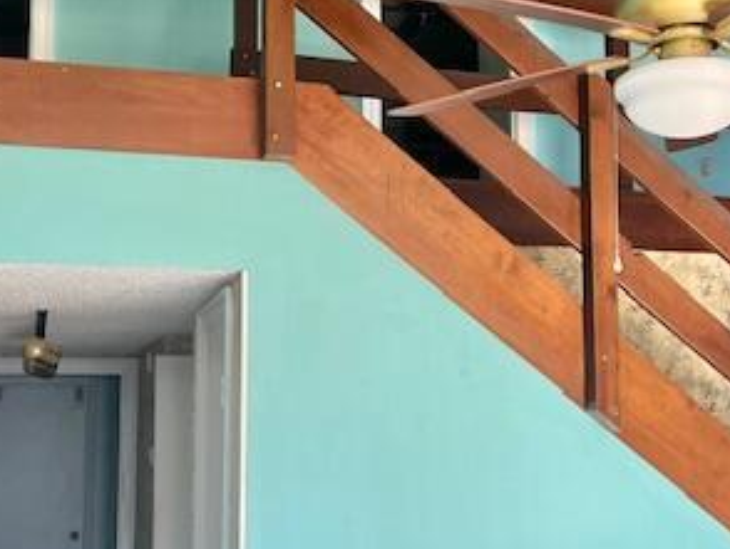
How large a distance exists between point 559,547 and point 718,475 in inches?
22.6

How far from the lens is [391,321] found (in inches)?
137

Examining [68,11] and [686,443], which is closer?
[686,443]

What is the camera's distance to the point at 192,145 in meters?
3.39

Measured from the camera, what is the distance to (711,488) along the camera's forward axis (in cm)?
362

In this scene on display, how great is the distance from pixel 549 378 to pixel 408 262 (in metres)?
0.57

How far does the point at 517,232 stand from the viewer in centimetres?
455

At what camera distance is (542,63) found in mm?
3638

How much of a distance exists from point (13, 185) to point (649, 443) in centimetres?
203

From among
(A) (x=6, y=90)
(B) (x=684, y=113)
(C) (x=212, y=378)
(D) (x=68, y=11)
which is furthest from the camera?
(D) (x=68, y=11)

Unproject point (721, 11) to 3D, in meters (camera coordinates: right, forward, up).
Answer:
(0.78, 2.50, 0.58)

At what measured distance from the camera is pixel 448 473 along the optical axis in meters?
3.47

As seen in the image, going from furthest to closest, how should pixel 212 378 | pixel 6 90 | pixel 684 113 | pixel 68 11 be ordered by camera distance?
pixel 68 11
pixel 212 378
pixel 6 90
pixel 684 113

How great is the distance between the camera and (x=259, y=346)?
338 centimetres

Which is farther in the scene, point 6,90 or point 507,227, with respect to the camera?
point 507,227

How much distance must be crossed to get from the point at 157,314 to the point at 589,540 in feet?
6.07

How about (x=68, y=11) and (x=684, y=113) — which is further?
(x=68, y=11)

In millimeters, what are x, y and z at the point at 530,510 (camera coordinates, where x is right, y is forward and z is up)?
(507, 3518, -723)

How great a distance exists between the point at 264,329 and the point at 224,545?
65cm

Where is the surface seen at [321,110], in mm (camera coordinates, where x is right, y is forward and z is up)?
(-125, 3464, 484)

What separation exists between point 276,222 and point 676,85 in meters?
1.34

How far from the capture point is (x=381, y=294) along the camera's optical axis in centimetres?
347

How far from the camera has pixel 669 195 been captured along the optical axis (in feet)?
12.2
